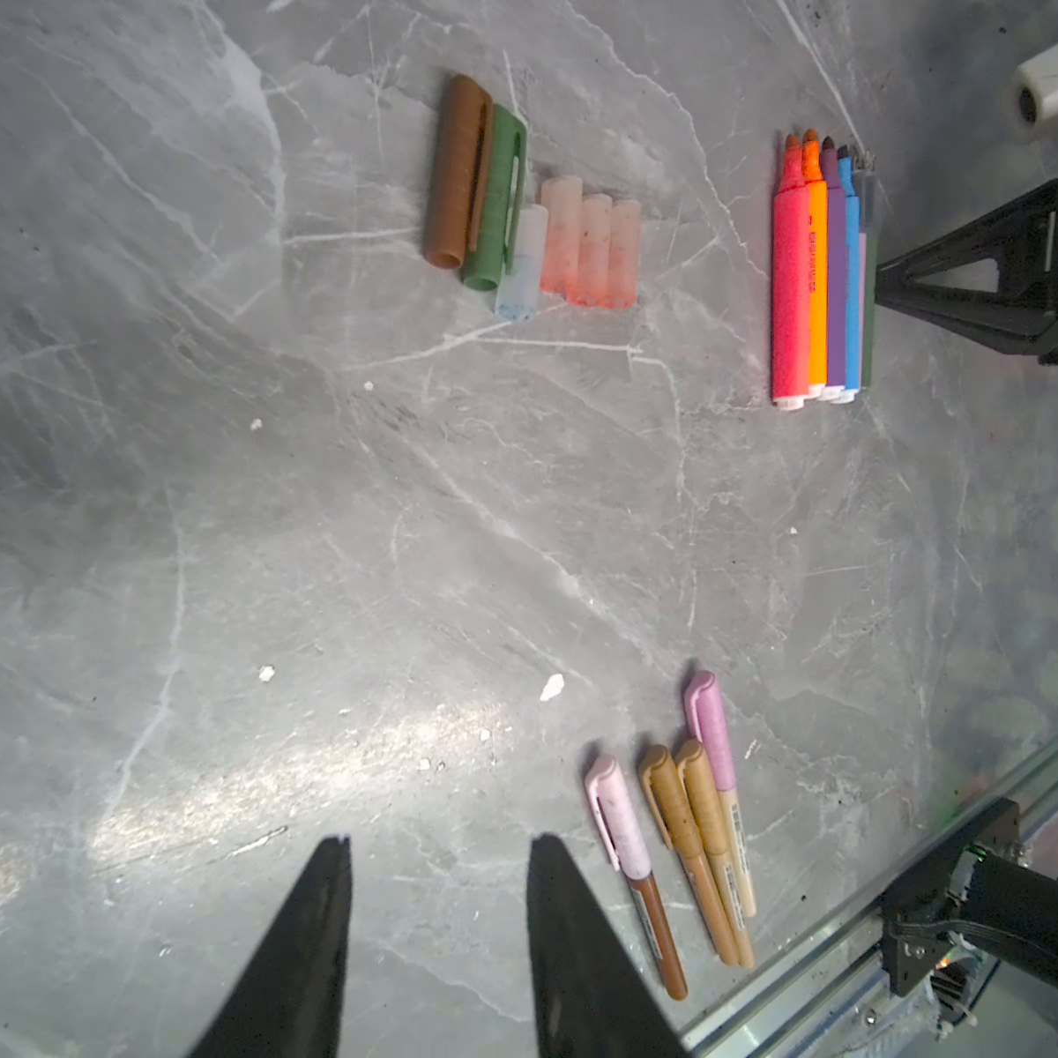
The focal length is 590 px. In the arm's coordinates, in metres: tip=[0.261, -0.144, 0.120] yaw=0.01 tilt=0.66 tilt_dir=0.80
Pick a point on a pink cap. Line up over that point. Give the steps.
Pink cap: pixel (604, 784)
Going straight down, the gripper lands at: (269, 699)
Gap right in the picture ≈ 0.141 m
Gap up in the picture ≈ -0.052 m
Picture right, in the arm's axes = (cos(yaw), sin(yaw)) = (cos(0.01), sin(0.01)) = (1.000, 0.010)
Picture up, in the arm's axes = (-sin(yaw), cos(yaw)) = (-0.010, 1.000)
Move = gap right × picture right + gap up × picture up = 0.141 × (1.000, 0.010) + (-0.052) × (-0.010, 1.000) = (0.142, -0.051) m
Goal = tip + move = (0.261, -0.144) + (0.142, -0.051) = (0.403, -0.195) m
Length of the move = √(0.142² + (-0.051)²) = 0.151 m
Lined up before moving (within 0.02 m)? 0.151 ≥ 0.02, so no
